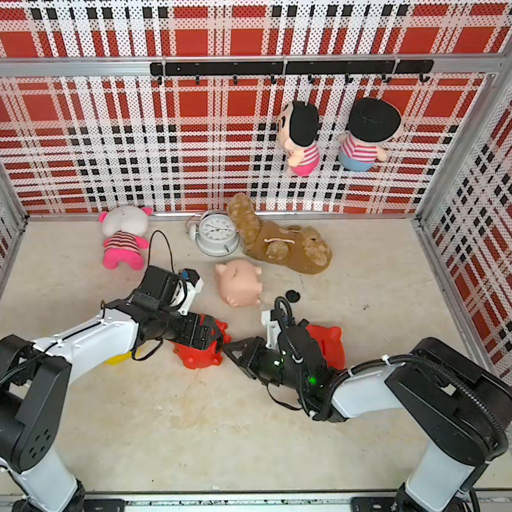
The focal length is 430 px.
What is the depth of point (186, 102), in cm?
100.5
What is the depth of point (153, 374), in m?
0.928
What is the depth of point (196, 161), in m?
1.156
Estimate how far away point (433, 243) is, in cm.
123.1
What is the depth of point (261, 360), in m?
0.810
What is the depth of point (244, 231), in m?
1.079
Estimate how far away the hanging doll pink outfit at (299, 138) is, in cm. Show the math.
Physical span ≈ 16.6 cm
Edge pixels: (299, 101), (299, 175)
Span in the image = 175 - 101 = 74 px
Distance = focal length × physical span / span in the image = 430 × 16.6 / 74 = 96.5 cm
